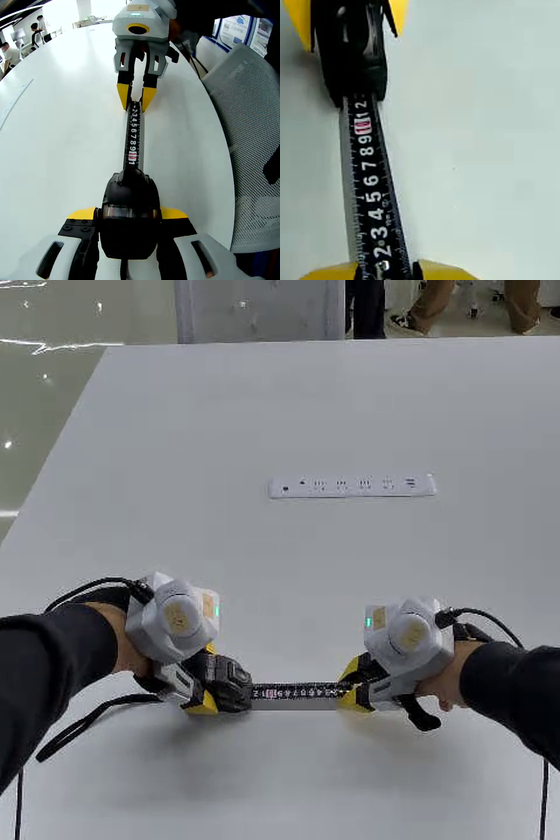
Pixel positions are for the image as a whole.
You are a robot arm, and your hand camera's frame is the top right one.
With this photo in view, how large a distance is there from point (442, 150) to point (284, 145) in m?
0.11

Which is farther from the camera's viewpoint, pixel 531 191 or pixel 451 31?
pixel 451 31

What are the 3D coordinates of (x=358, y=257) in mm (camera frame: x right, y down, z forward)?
(-27, 55, 116)

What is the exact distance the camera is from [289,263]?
0.12m

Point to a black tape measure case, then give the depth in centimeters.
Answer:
(348, 33), 15.2 centimeters

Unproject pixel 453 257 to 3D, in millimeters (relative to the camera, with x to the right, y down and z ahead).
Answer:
(19, 62, 134)

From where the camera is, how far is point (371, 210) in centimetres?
13.3

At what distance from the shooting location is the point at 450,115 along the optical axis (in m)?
0.20

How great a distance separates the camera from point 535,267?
0.13 meters

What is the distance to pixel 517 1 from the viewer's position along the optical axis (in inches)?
13.83

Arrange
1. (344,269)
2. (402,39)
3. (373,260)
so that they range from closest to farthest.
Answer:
(344,269) < (373,260) < (402,39)

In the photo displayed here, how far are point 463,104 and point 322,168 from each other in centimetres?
11.2

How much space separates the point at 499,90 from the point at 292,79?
0.18 meters

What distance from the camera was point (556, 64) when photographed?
0.829 ft

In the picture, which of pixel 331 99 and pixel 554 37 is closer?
pixel 331 99

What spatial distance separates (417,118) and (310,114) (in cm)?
7.9

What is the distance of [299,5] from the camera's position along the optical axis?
15.8 cm

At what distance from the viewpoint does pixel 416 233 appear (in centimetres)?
14.1
